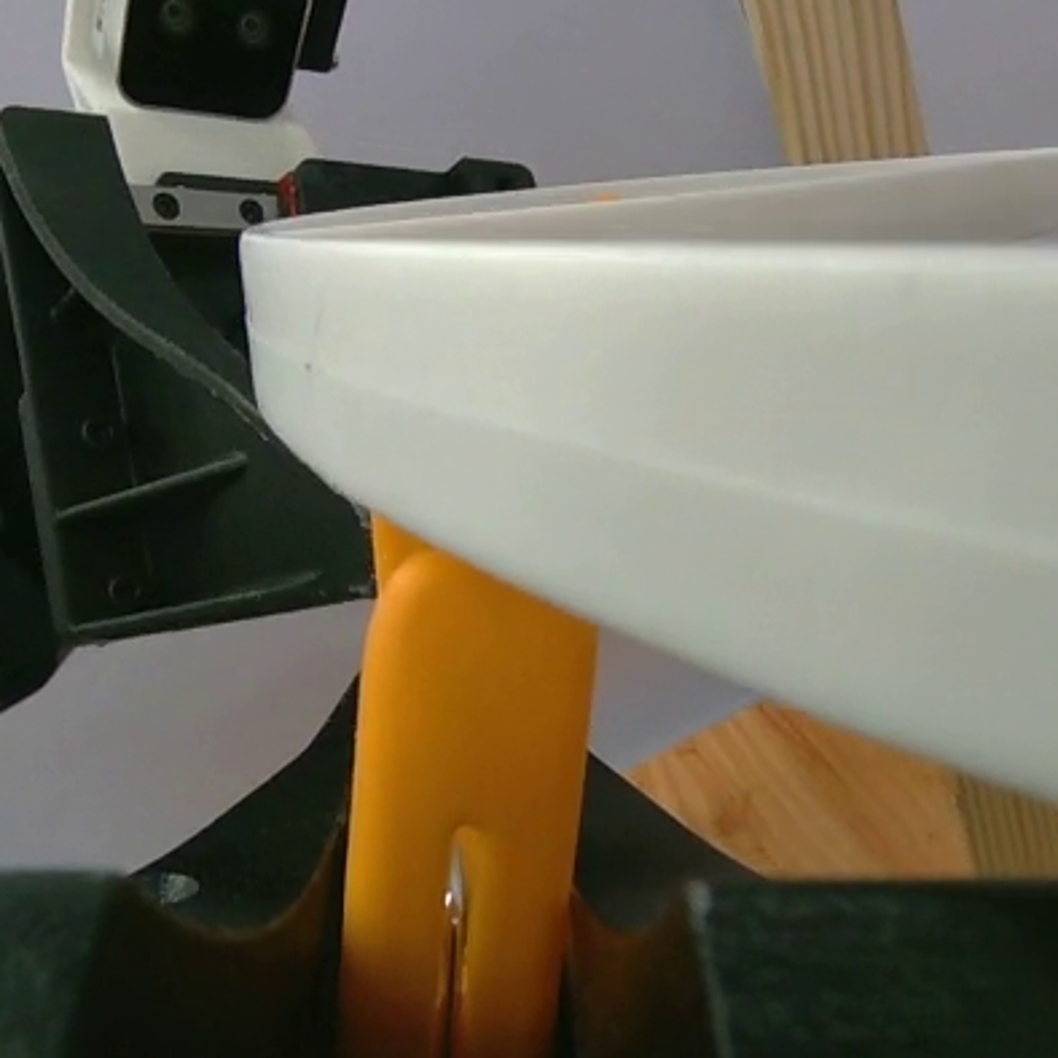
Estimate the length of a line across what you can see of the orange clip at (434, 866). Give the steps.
True size ≈ 1.7 cm
Endpoints: (347, 858), (574, 879)
Size in pixels = √((574 - 347)² + (879 - 858)²) = 228 px
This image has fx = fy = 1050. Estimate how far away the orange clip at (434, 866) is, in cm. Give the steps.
Depth = focal length · true size / size in pixels = 1050 · 1.7 / 228 = 7.8 cm
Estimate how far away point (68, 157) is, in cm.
19.2
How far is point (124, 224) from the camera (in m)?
0.19
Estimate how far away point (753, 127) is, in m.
0.73
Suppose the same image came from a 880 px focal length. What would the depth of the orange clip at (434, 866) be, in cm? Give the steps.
Depth = focal length · true size / size in pixels = 880 · 1.7 / 228 = 6.6 cm
